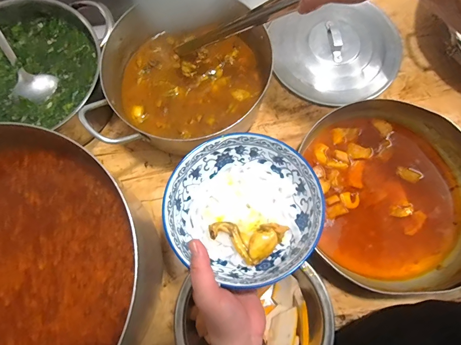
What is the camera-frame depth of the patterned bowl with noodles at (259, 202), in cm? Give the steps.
Edge pixels: (161, 209), (324, 209)
Real size across the line of sight ≈ 18.9 cm
Apparent size = 324 - 161 = 163 px
Focal length ≈ 310 px
Depth = focal length · real size / apparent size = 310 · 18.9 / 163 = 35.9 cm
